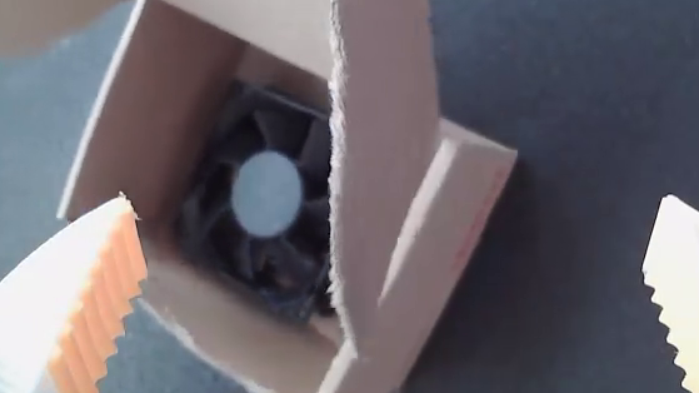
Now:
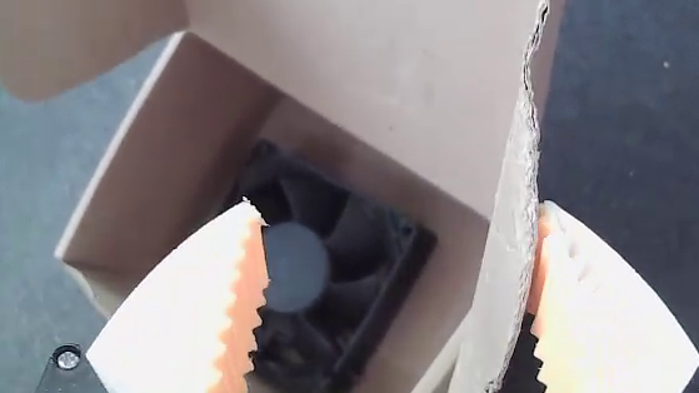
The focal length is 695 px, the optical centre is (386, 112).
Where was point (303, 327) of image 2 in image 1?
[287, 248]
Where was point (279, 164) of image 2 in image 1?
[250, 99]
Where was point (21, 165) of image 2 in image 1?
[33, 138]
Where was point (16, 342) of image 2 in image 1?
hidden
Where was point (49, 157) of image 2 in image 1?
[56, 126]
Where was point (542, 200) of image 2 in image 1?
[494, 104]
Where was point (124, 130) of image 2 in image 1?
[105, 90]
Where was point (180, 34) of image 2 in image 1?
out of view
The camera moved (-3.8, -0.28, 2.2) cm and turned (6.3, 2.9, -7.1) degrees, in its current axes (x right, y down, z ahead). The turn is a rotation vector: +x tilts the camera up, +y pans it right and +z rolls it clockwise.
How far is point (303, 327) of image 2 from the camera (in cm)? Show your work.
In image 1: (287, 248)
Lens distortion: too large to triangulate
Estimated depth ≈ 29.7 cm
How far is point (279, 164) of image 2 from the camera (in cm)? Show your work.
In image 1: (250, 99)
Lens distortion: small
Without the rotation = (250, 99) rotated by (-6.3, -2.9, 7.1) degrees = (211, 157)
Shift in x = 211 - 279 = -68 px
Pixels from centre = 211 - 386 = -175 px
Depth = (focal length · move right - pixels from centre · move ahead) / shift = (695 · (-3.8) - (-175) · 2.2) / (-68) = (-2641 - (-385)) / (-68) = -2256 / (-68) = 33.2 cm
